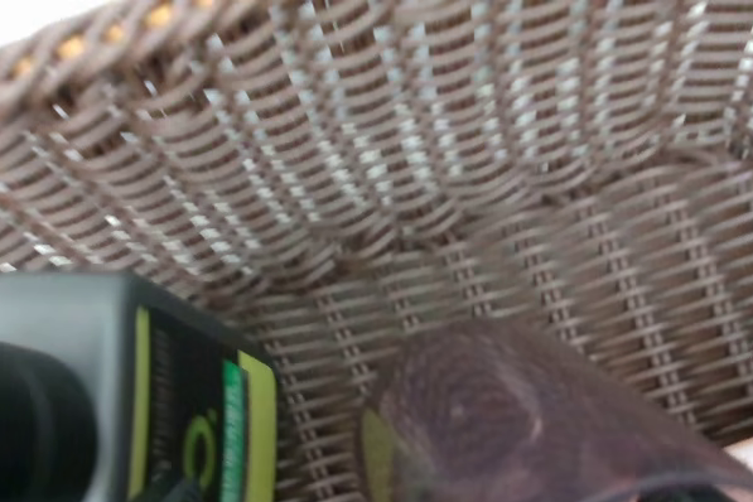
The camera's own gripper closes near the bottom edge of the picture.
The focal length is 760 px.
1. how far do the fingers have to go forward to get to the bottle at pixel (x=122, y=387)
1.1 cm.
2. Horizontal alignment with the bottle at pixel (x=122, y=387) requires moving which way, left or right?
Left.
